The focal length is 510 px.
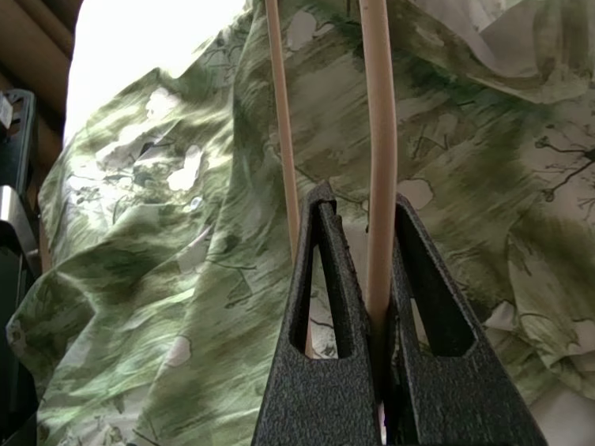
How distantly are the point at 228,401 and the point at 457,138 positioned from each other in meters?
0.218

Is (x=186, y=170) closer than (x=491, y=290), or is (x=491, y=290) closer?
(x=491, y=290)

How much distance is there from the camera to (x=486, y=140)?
304mm

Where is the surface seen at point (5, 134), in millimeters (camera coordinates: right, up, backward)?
(-379, 115, -669)

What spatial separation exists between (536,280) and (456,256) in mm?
45

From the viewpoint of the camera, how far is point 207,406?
0.325 metres

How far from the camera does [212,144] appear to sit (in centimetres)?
47.1

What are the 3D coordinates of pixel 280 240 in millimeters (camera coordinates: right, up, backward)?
(-12, -12, -360)

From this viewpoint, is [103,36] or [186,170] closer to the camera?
[186,170]

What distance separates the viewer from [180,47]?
1.998 ft

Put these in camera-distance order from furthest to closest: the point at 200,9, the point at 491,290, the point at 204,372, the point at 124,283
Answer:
the point at 200,9
the point at 124,283
the point at 204,372
the point at 491,290

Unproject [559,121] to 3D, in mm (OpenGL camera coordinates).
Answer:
(160, 62, -301)

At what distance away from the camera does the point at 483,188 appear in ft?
0.975

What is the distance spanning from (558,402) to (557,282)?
0.063 m

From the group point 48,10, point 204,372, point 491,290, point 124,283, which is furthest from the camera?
point 48,10

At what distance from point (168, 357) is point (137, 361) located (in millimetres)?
29

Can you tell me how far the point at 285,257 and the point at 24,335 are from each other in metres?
0.246

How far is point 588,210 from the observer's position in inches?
10.70

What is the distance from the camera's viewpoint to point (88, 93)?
64.8cm

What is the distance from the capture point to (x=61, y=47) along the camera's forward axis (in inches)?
57.47

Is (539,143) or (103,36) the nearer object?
(539,143)

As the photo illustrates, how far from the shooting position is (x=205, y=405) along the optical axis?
326 mm

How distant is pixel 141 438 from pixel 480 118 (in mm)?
288
